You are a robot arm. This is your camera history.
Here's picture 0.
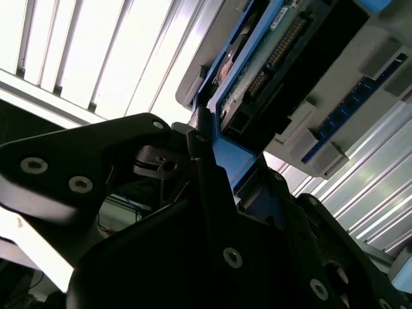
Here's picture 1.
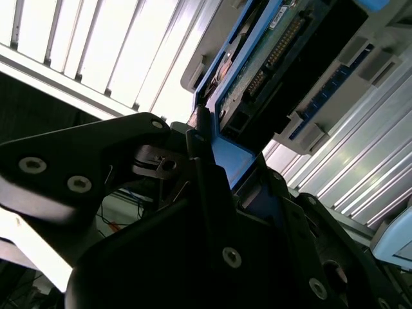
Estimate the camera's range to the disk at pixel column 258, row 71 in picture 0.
about 11.0 centimetres
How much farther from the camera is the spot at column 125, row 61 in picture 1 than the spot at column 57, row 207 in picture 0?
24.9 centimetres
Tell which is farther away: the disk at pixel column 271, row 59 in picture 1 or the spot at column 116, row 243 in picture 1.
the disk at pixel column 271, row 59 in picture 1
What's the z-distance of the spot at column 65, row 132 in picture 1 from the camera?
about 8.2 centimetres
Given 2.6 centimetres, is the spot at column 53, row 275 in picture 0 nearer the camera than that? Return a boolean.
false
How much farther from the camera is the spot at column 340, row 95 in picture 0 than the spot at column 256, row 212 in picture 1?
15.1 centimetres
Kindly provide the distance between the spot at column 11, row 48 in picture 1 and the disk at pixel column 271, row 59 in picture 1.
about 34.2 centimetres
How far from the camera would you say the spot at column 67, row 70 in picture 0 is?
about 26.7 centimetres
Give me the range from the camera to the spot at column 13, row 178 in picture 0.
about 6.2 centimetres
